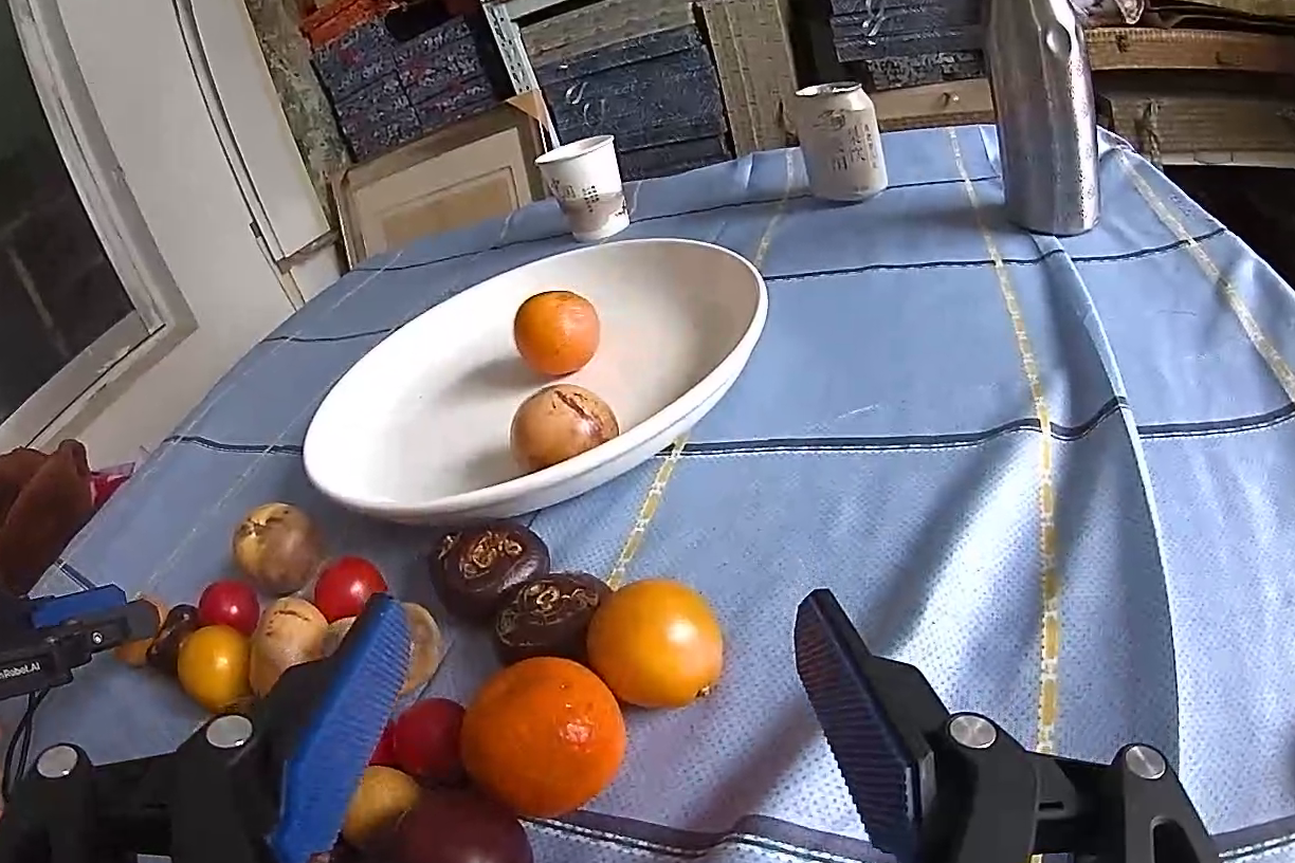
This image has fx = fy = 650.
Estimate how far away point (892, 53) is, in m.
1.032
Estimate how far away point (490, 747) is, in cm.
15.0
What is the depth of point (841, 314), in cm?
33.3
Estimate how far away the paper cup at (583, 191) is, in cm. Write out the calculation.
True size ≈ 6.2 cm
Edge pixels: (555, 201), (622, 179)
Apparent size = sqrt((622 - 555)^2 + (201 - 179)^2) = 71 px
Depth = focal length * true size / apparent size = 650 * 6.2 / 71 = 56.8 cm
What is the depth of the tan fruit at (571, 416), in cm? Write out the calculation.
True size ≈ 4.2 cm
Edge pixels: (510, 443), (605, 402)
Apparent size = sqrt((605 - 510)^2 + (443 - 402)^2) = 103 px
Depth = focal length * true size / apparent size = 650 * 4.2 / 103 = 26.5 cm
